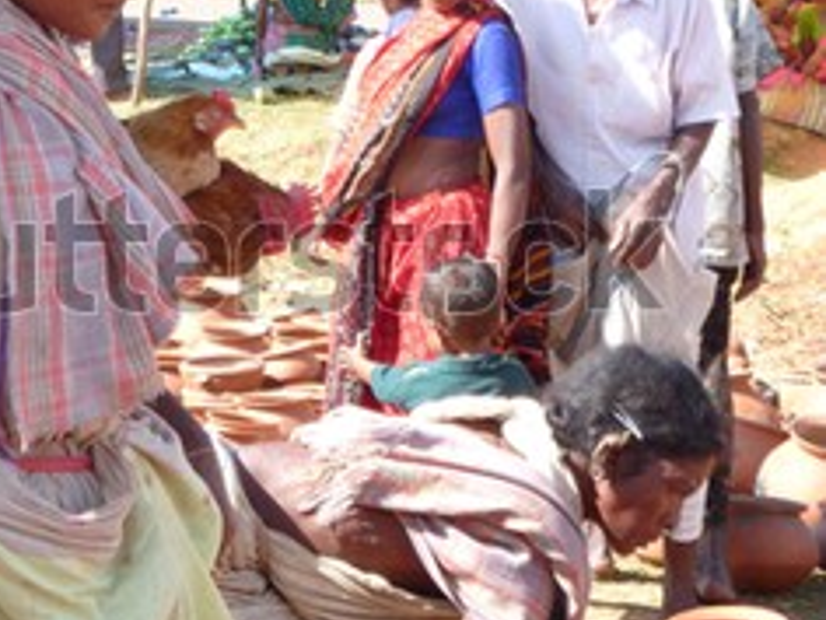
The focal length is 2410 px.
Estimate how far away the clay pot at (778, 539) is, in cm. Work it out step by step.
Endpoints: (768, 498), (768, 596)
Actual size ≈ 24.8 cm
Apparent size = 596 - 498 = 98 px
Depth = focal length * actual size / apparent size = 2410 * 24.8 / 98 = 609.9 cm
